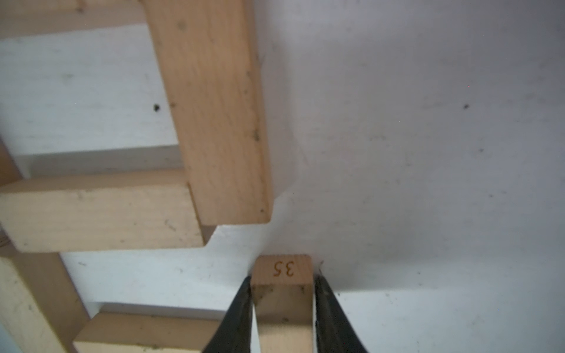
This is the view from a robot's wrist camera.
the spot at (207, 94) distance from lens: 5.4 cm
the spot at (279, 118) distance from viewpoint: 6.5 cm
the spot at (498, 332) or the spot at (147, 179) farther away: the spot at (498, 332)
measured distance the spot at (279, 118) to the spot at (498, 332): 15.2 cm
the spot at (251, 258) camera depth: 8.9 cm
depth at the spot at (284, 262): 8.6 cm
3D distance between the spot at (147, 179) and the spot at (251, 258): 5.1 cm
